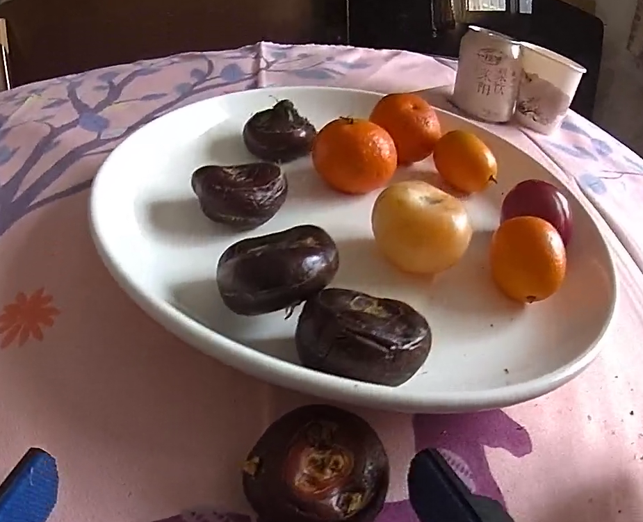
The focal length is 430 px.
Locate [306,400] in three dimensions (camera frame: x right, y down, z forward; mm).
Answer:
(-4, 46, 139)

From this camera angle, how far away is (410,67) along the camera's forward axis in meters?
0.498

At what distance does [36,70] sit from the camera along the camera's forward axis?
2.725ft

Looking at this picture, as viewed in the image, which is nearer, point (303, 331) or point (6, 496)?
point (6, 496)

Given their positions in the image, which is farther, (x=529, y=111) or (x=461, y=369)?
(x=529, y=111)

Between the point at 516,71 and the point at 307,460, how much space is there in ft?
1.329

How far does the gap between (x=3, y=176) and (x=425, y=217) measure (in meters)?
0.286

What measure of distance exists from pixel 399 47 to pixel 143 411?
3.757 feet

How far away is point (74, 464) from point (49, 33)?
1.111 meters

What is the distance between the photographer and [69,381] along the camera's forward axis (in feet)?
0.431

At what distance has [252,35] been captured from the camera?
987 mm

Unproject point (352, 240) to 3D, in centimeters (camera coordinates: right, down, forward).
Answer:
(1.5, -1.0, 20.0)

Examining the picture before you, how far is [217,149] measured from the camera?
0.808 feet

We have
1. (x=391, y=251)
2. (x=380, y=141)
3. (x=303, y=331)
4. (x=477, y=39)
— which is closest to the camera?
(x=303, y=331)

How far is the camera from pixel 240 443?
0.124 m

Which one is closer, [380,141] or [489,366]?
[489,366]

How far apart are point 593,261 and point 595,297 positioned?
0.096 feet

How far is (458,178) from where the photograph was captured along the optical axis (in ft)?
0.790

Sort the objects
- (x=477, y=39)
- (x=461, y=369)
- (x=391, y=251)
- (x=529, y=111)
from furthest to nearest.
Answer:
(x=529, y=111) → (x=477, y=39) → (x=391, y=251) → (x=461, y=369)

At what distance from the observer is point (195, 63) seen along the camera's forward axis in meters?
0.427

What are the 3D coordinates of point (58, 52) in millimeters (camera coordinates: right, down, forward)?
(-609, -560, 834)

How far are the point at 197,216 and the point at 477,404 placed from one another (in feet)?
0.497

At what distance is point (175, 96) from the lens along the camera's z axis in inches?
14.21
